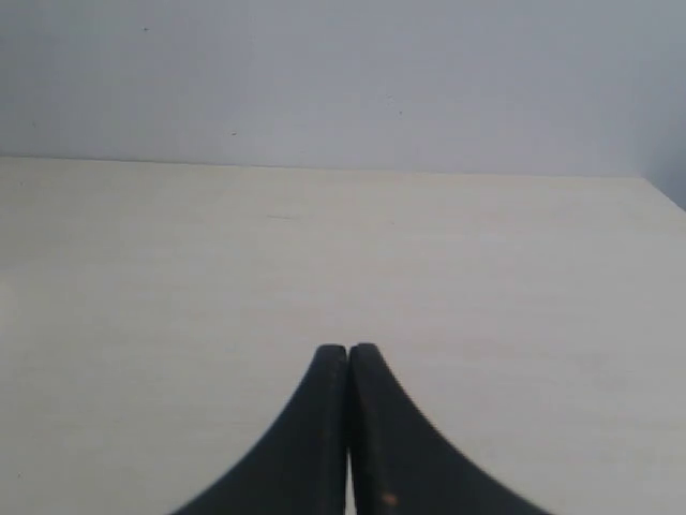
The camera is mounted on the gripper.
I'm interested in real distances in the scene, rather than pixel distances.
Pixel column 656, row 312 and pixel column 120, row 246 sit about 19.5 in from each other.
Comparing pixel column 120, row 246 with pixel column 334, row 35, the object at greater depth is pixel column 334, row 35.
From where the picture was taken, pixel column 477, row 436 is about 13.5 in away.
Pixel column 656, row 312 is at a depth of 18.5 in.
From the viewpoint of this photo, pixel column 684, row 220 is 24.9 in away.
Going straight from pixel column 477, row 436 to pixel column 684, row 220 covers 17.9 in.
From where the picture was taken, pixel column 374, row 142 is about 26.7 in away.
Seen from the camera, pixel column 564, row 115 lies at a depth of 26.0 in.
